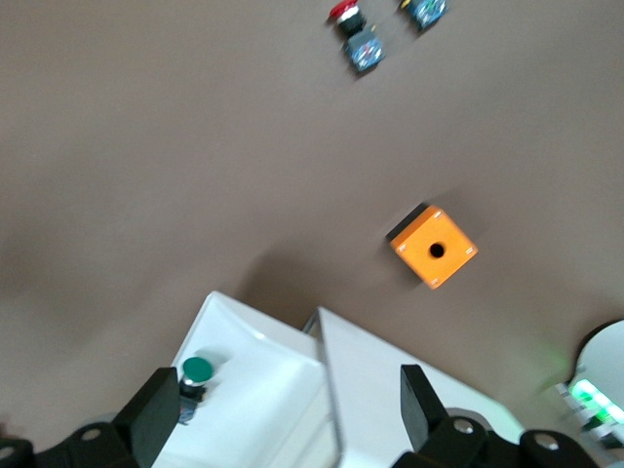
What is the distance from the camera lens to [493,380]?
597 millimetres

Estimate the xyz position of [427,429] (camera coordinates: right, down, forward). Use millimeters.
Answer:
(34, 58, 113)

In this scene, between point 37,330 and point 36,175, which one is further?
point 37,330

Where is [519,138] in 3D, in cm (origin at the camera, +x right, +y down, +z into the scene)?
(27.3, -12.9, 50.0)

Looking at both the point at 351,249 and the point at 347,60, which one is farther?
the point at 351,249

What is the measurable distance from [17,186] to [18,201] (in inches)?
0.77

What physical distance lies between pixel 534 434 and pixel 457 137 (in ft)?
1.50

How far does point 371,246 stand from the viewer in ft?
1.74

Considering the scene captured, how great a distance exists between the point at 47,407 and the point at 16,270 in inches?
8.84

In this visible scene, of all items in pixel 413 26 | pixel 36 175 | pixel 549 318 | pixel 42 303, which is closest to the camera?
pixel 413 26

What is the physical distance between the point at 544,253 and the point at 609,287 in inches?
4.88

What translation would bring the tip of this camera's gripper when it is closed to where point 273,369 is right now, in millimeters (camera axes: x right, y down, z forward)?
(-41, 109, 314)

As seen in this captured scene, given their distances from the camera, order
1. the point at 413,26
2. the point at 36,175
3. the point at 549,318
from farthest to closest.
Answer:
1. the point at 549,318
2. the point at 36,175
3. the point at 413,26

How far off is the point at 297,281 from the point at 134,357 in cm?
27.4

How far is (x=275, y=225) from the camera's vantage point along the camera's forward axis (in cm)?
51.9

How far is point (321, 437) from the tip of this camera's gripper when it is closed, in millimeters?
271

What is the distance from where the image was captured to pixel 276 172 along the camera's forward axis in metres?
0.50

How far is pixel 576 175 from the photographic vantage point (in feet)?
1.69

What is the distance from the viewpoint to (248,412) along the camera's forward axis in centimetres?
49.2

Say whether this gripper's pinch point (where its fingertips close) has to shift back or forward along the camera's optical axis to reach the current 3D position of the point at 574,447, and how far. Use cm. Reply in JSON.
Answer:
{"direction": "back", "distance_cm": 7.0}

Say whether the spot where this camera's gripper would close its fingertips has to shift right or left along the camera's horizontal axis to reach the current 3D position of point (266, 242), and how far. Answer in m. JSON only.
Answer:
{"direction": "left", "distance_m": 0.055}

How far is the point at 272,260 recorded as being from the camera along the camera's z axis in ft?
1.74

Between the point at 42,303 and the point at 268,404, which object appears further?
the point at 42,303

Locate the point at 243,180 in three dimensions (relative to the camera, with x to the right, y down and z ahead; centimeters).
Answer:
(-9.4, -7.3, 50.1)

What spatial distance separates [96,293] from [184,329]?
13.4 cm

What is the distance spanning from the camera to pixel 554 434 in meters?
0.10

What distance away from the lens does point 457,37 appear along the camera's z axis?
465 millimetres
